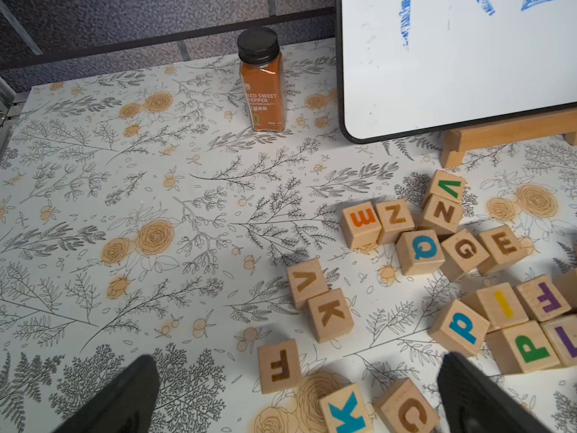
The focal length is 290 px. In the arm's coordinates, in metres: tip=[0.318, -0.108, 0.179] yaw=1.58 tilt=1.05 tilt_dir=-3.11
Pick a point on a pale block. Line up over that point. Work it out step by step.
Pale block: at (341, 405)
Where the gripper would land: (304, 390)
Error right in the picture ≈ 0.027 m
Error up in the picture ≈ -0.009 m
Picture right, in the arm's axes = (cos(yaw), sin(yaw)) = (cos(1.58), sin(1.58)) = (-0.009, 1.000)
Picture up, in the arm's axes = (-sin(yaw), cos(yaw)) = (-1.000, -0.009)
Move = error right × picture right + error up × picture up = 0.027 × (-0.009, 1.000) + (-0.009) × (-1.000, -0.009) = (0.009, 0.027) m
New position = tip + move = (0.318, -0.108) + (0.009, 0.027) = (0.327, -0.081) m
Distance to move = √(0.009² + 0.027²) = 0.028 m
Lined up before moving (within 0.02 m)? 0.028 ≥ 0.02, so no
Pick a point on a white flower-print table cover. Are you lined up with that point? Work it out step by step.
White flower-print table cover: at (151, 212)
Where the gripper would land: (304, 390)
Error right in the picture ≈ -0.168 m
Error up in the picture ≈ 0.160 m
Picture right, in the arm's axes = (cos(yaw), sin(yaw)) = (cos(1.58), sin(1.58)) = (-0.009, 1.000)
Picture up, in the arm's axes = (-sin(yaw), cos(yaw)) = (-1.000, -0.009)
Move = error right × picture right + error up × picture up = -0.168 × (-0.009, 1.000) + 0.160 × (-1.000, -0.009) = (-0.158, -0.169) m
New position = tip + move = (0.318, -0.108) + (-0.158, -0.169) = (0.160, -0.277) m
Distance to move = √((-0.158)² + (-0.169)²) = 0.231 m
Lined up (within 0.02 m)? 0.231 ≥ 0.02, so no
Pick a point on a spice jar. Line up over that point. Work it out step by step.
Spice jar: at (263, 83)
Where the gripper would land: (304, 390)
Error right in the picture ≈ -0.037 m
Error up in the picture ≈ 0.262 m
Picture right, in the arm's axes = (cos(yaw), sin(yaw)) = (cos(1.58), sin(1.58)) = (-0.009, 1.000)
Picture up, in the arm's axes = (-sin(yaw), cos(yaw)) = (-1.000, -0.009)
Move = error right × picture right + error up × picture up = -0.037 × (-0.009, 1.000) + 0.262 × (-1.000, -0.009) = (-0.262, -0.039) m
New position = tip + move = (0.318, -0.108) + (-0.262, -0.039) = (0.056, -0.147) m
Distance to move = √((-0.262)² + (-0.039)²) = 0.265 m
Lined up before moving (within 0.02 m)? 0.265 ≥ 0.02, so no
